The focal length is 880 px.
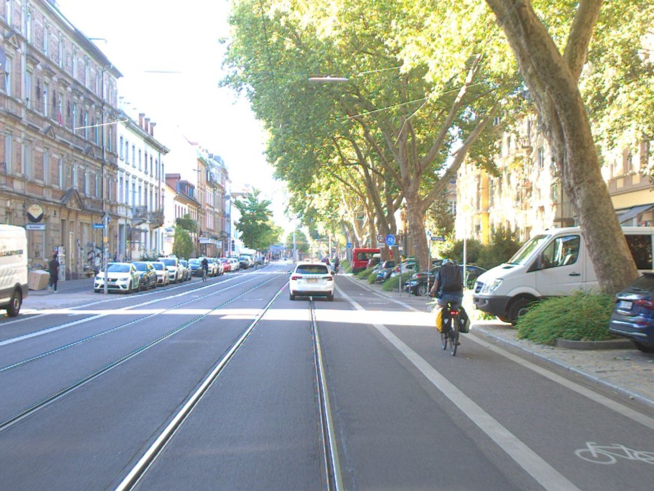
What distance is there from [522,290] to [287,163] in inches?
1641

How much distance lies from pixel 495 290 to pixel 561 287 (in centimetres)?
150

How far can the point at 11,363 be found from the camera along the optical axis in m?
13.3

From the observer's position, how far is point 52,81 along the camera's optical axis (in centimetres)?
5165

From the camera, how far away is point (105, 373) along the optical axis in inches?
474

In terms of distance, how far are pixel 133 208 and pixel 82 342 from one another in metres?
61.0

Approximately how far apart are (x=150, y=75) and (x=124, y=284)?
12.0 meters

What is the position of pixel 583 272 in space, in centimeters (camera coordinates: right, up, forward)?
(589, -60, 2029)

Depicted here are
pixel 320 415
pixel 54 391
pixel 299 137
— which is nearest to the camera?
pixel 320 415

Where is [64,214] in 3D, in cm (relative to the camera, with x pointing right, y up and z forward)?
(-1622, 180, 5448)

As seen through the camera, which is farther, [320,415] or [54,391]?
[54,391]

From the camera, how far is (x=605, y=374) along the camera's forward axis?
1277cm

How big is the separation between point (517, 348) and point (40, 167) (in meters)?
38.4

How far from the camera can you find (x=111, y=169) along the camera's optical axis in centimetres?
6675

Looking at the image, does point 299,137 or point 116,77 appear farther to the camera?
point 116,77

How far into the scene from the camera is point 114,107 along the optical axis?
68454mm

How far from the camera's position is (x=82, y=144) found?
58835 mm

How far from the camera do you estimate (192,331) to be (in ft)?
62.8

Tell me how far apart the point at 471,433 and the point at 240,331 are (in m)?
11.3

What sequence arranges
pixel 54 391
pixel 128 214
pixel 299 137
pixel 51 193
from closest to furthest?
1. pixel 54 391
2. pixel 299 137
3. pixel 51 193
4. pixel 128 214

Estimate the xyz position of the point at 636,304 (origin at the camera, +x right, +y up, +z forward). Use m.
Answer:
(5.01, -0.91, 14.28)

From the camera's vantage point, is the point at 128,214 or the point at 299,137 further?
the point at 128,214

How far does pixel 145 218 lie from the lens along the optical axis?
77014 millimetres
